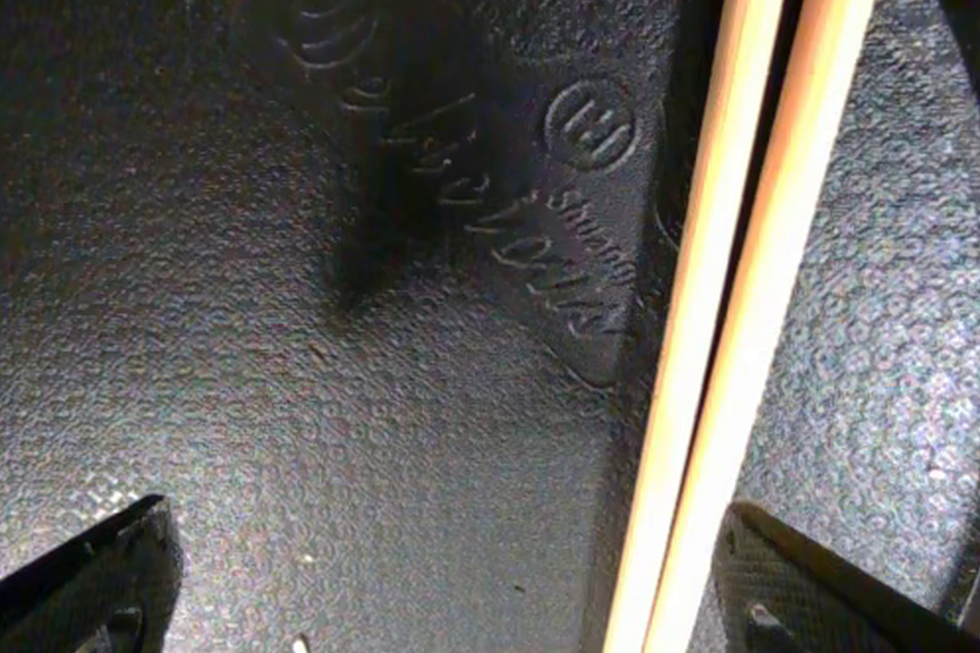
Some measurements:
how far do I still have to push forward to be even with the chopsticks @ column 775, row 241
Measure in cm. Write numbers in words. Two centimetres.
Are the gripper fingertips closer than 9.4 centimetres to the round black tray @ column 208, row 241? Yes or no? Yes.
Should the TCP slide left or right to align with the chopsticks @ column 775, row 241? Right.
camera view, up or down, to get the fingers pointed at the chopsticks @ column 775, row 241 Up.
